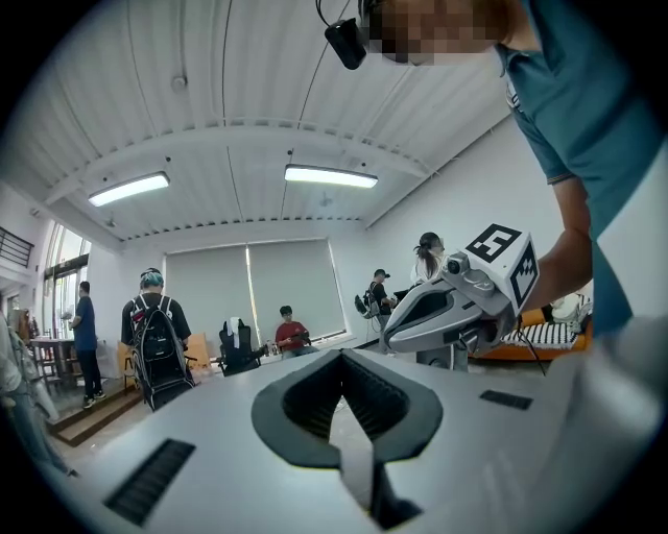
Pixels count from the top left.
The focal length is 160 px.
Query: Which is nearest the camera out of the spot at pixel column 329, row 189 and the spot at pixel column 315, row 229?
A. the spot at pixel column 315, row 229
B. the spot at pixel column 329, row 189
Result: B
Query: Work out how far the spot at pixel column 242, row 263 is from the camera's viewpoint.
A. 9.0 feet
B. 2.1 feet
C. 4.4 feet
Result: A
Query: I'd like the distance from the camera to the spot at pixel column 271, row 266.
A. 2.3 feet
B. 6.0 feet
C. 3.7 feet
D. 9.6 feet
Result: D
